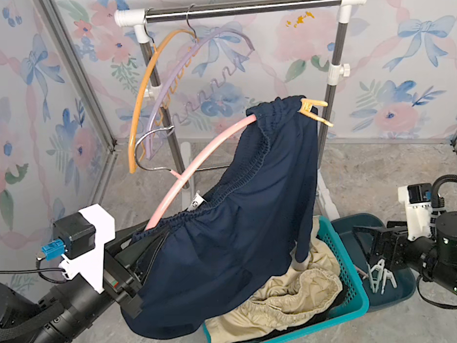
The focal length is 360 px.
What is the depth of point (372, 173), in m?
1.158
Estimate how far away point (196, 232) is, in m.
0.508
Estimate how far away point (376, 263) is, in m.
0.619
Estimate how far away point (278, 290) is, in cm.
79.1
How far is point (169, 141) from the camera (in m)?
0.893
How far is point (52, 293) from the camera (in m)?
0.387
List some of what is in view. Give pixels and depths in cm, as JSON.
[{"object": "black shorts", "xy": [341, 301], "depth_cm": 81.5}, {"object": "silver aluminium corner post", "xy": [69, 47], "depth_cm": 97.3}]
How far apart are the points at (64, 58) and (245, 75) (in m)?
0.491
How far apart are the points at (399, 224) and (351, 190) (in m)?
0.416
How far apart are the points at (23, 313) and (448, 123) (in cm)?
126.9
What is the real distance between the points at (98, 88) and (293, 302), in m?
0.850
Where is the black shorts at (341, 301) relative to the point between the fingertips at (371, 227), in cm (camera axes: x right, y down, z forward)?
-3.4, 18.1, 11.7
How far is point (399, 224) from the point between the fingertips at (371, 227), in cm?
5.3
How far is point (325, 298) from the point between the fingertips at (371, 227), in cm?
20.6
